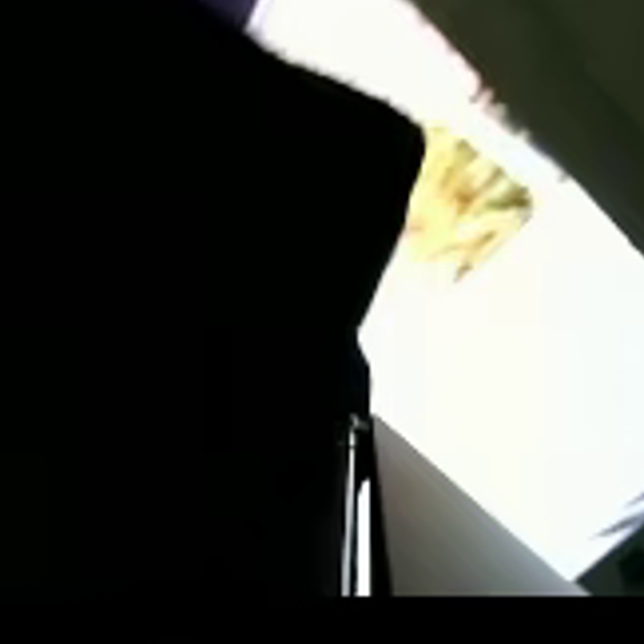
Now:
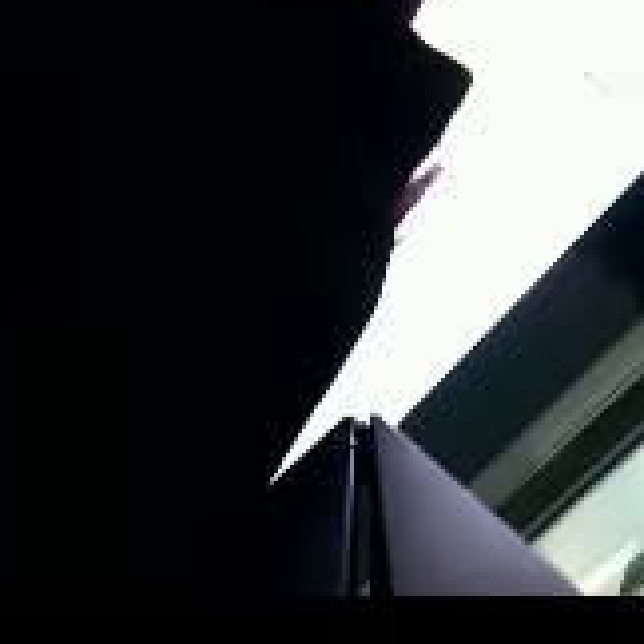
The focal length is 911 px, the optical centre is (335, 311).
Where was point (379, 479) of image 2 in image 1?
on the gripper
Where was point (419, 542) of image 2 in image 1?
on the gripper
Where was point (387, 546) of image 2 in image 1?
on the gripper
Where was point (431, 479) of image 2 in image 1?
on the gripper
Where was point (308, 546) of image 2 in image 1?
on the gripper
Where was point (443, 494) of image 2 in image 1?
on the gripper
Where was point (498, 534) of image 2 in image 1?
on the gripper
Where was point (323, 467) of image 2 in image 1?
on the gripper
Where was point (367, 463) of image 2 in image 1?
on the gripper
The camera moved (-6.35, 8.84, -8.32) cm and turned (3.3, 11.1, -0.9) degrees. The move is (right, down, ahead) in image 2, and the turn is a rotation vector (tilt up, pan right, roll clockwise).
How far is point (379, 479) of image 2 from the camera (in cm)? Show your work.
In image 1: it moves with the camera, so can't triangulate
Depth: about 13.6 cm
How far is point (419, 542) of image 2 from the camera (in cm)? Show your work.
In image 1: it moves with the camera, so can't triangulate
Depth: about 11.2 cm
